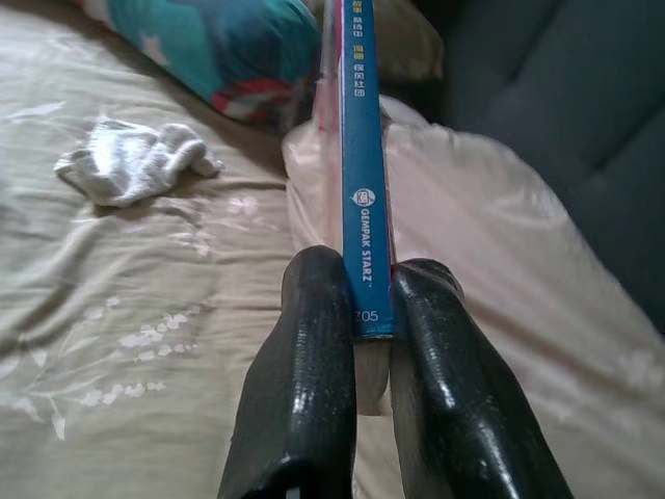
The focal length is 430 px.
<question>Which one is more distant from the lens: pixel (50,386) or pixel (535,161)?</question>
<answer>pixel (535,161)</answer>
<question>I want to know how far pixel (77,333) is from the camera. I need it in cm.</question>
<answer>39.1 centimeters</answer>
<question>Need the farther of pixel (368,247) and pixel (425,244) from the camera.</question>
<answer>pixel (425,244)</answer>
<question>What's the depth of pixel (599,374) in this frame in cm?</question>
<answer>38.8 centimeters</answer>
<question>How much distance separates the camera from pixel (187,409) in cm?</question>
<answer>37.7 centimeters</answer>
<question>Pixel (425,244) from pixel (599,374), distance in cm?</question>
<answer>20.5 centimeters</answer>
